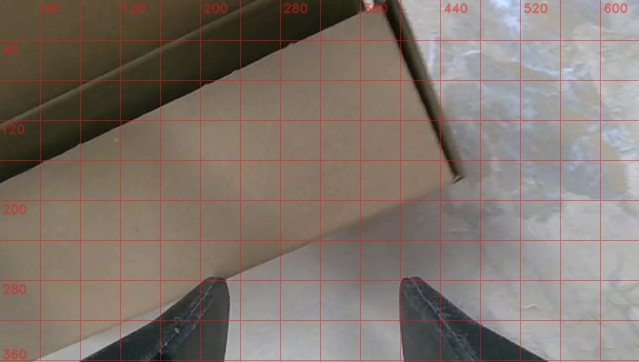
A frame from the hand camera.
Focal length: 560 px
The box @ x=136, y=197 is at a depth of 0.150 m.
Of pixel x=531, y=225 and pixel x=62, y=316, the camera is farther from pixel x=531, y=225.
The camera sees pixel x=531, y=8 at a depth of 0.234 m.
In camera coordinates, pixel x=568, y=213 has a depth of 0.223 m.
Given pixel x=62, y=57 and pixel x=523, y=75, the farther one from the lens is pixel x=523, y=75.
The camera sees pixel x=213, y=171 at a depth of 0.148 m.
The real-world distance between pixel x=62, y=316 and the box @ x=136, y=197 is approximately 0.039 m.
